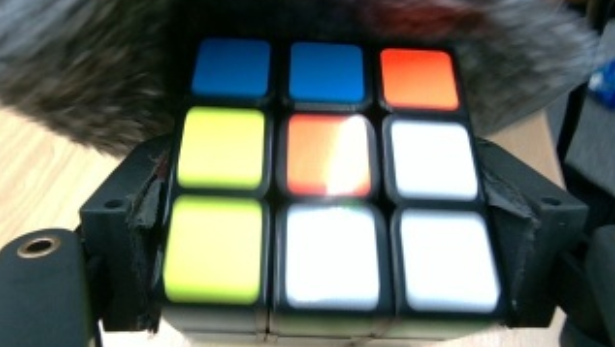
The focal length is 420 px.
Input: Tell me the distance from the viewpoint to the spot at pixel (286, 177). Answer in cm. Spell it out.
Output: eight centimetres
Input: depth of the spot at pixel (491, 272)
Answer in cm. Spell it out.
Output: eight centimetres
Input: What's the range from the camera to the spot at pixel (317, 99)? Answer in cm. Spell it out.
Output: nine centimetres
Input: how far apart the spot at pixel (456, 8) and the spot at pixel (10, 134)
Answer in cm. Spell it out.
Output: thirty-six centimetres
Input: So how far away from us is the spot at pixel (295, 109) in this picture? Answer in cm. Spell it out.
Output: nine centimetres
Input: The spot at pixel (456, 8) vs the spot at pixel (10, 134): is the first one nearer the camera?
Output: yes
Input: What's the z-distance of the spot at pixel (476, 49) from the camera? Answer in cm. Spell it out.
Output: eleven centimetres
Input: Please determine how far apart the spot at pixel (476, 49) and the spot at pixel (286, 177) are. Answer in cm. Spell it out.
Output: seven centimetres
